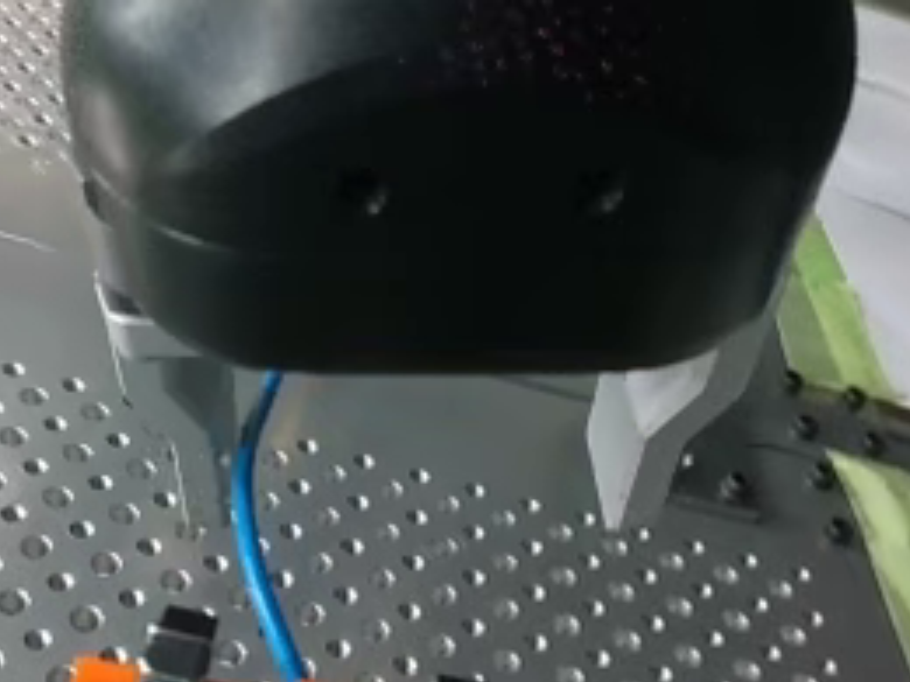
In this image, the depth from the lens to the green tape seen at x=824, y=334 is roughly 50.1 cm.
